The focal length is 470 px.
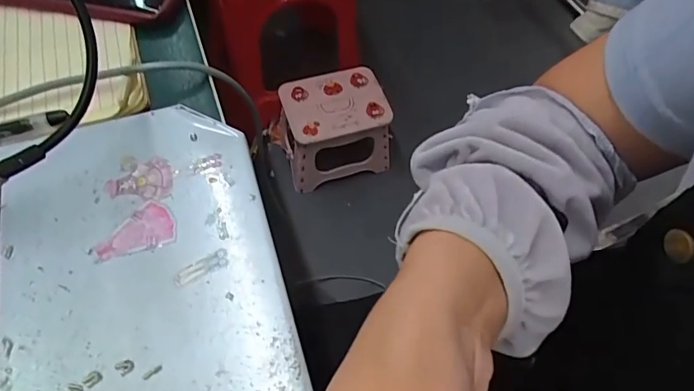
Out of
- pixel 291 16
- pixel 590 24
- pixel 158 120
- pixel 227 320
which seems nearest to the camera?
pixel 227 320

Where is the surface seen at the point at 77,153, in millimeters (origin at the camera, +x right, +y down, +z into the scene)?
(-167, -26, 293)

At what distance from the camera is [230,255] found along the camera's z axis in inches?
10.33

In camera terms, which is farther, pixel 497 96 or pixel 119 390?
pixel 497 96

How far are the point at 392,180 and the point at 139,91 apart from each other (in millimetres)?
918

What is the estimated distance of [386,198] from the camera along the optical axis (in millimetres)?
1182

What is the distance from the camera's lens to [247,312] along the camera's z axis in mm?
246

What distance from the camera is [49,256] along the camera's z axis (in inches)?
10.18

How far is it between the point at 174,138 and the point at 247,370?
0.496 feet

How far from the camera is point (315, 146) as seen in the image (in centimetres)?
100.3

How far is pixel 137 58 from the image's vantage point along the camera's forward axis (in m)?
0.347

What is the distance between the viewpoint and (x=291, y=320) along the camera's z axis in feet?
0.803

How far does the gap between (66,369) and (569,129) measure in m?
0.288

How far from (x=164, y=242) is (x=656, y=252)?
0.252 m

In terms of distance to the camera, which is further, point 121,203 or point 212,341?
point 121,203

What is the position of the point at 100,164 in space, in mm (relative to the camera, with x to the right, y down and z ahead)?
(-150, -19, 288)

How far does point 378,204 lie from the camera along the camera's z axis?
1161mm

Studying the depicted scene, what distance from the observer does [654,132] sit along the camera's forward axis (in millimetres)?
246

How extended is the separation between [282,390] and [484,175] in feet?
0.460

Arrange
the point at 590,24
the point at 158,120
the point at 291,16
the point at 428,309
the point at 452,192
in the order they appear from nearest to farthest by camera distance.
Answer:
the point at 428,309 < the point at 452,192 < the point at 158,120 < the point at 590,24 < the point at 291,16

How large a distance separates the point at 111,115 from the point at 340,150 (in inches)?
29.78

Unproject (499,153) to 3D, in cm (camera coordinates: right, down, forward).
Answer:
(7.9, -2.1, 24.4)
